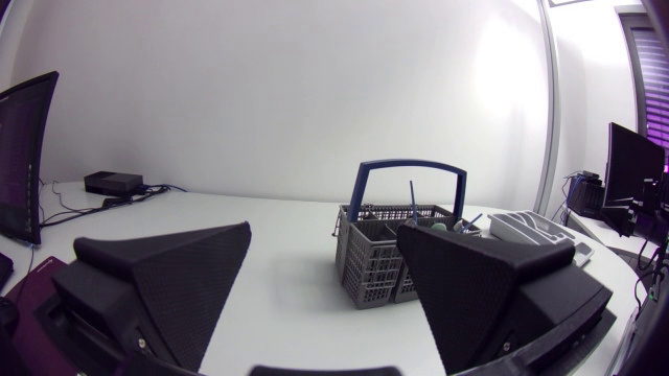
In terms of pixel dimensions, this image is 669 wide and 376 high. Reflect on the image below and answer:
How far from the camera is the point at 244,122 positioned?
74.2cm

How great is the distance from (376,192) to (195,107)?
714mm

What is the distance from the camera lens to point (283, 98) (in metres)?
0.744

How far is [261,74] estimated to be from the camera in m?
0.719

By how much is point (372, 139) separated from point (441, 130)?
11.77 inches

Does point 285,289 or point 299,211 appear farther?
point 299,211

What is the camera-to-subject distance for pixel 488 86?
0.841 meters

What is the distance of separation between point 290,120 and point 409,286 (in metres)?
0.614

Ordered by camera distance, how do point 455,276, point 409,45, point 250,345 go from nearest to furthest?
point 455,276 → point 250,345 → point 409,45

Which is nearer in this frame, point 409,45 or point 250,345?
point 250,345

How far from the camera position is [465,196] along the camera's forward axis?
925 mm

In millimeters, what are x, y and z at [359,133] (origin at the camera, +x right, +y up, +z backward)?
(118, 128, -801)

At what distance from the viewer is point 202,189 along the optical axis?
30.07 inches

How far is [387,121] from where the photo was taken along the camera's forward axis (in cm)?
80.7

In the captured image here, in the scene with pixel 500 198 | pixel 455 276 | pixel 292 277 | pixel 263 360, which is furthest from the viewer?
pixel 500 198

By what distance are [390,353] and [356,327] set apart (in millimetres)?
63

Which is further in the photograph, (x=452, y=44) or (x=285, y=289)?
(x=452, y=44)

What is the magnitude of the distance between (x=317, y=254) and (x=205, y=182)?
0.519 m

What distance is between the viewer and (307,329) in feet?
0.852

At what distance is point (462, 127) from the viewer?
85.7 cm

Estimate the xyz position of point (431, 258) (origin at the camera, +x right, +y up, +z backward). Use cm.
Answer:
(3.7, -3.1, -7.3)

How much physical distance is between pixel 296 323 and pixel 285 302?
0.153 feet

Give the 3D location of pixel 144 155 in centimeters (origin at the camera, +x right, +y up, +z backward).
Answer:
(-67.6, 5.7, -70.4)
